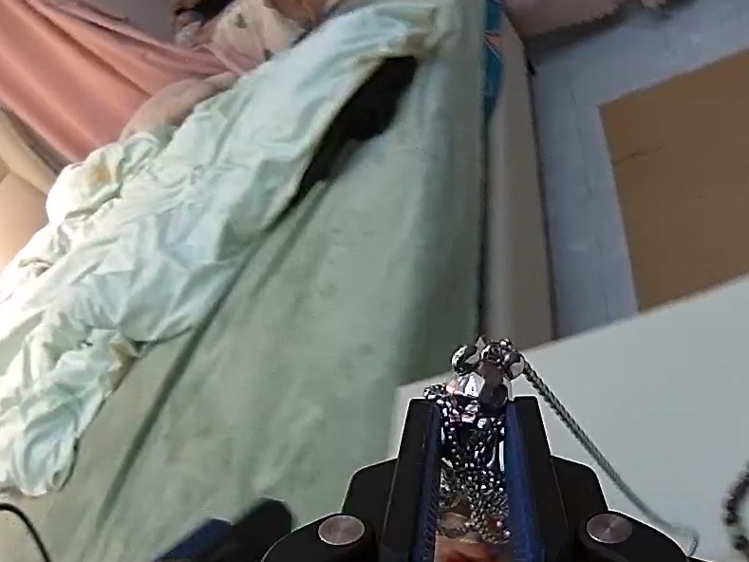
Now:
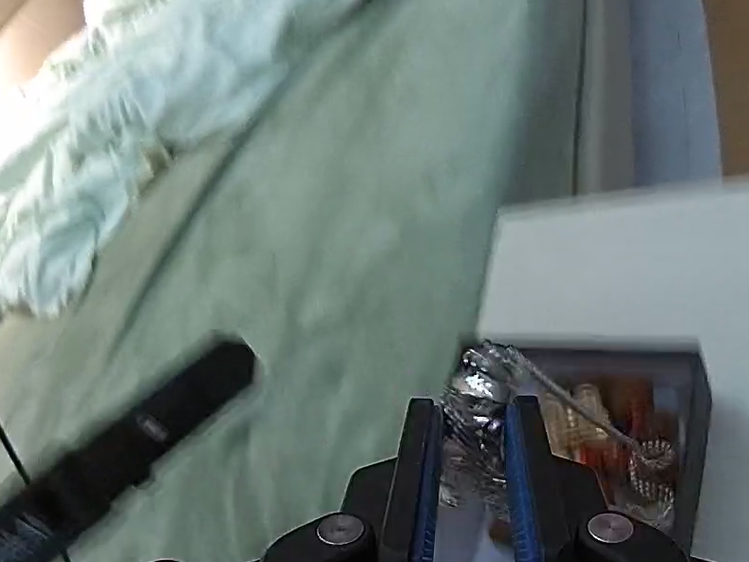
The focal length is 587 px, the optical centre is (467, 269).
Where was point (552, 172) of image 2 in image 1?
[452, 347]
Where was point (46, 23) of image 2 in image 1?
[11, 214]
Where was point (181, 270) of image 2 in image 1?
[154, 451]
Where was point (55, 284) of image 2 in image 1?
[41, 466]
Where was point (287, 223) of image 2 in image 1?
[237, 408]
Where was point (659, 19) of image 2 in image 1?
[570, 175]
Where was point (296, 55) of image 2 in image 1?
[238, 257]
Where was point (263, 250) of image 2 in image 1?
[220, 431]
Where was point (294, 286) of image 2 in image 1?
[246, 459]
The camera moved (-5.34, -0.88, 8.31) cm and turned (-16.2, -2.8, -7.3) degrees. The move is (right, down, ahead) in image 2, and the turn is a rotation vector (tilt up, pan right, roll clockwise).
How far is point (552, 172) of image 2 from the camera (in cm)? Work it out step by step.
In image 1: (452, 347)
Lens distortion: small
Without the rotation = (452, 347) rotated by (16.2, 2.8, 7.3) degrees = (482, 180)
Disparity in x = 482 − 552 = -70 px
Pixels from centre = 482 − 467 = 15 px
Depth = (focal length × move right − pixels from centre × move ahead) ÷ disparity = (587 × (-5.34) − 15 × 8.31) ÷ (-70) = (-3134.58 − 124.65) ÷ (-70) = -3259.23 ÷ (-70) = 46.6 cm
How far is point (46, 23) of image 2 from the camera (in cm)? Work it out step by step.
In image 1: (11, 214)
Lens distortion: too large to triangulate
Estimated depth ≈ 166.3 cm
